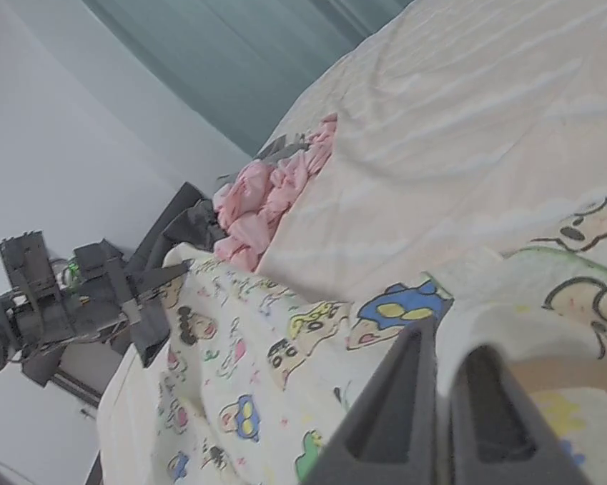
Prompt: Tell me whether pixel [252, 263] is closer to the camera than pixel [241, 131].
Response: Yes

Prompt: Along the optical axis, what's the offset from pixel [507, 168] to pixel [459, 191]? [metres] Tell me briefly.
Response: Behind pixel [507, 168], at a greater camera distance, sits pixel [459, 191], by 0.049 m.

Prompt: Quick one: depth of pixel [317, 171]? [metres] Tell me briefly.
Response: From the lens, pixel [317, 171] is about 0.645 m away.

Prompt: Pick the farther one: pixel [463, 208] or pixel [249, 264]. Tell me briefly.
Response: Comparing pixel [463, 208] with pixel [249, 264], the object at greater depth is pixel [249, 264].

Prompt: Give me the direct distance from pixel [241, 131] to pixel [252, 263]. [metres] Tell me briefly.
Response: The distance separating pixel [241, 131] and pixel [252, 263] is roughly 2.114 m.

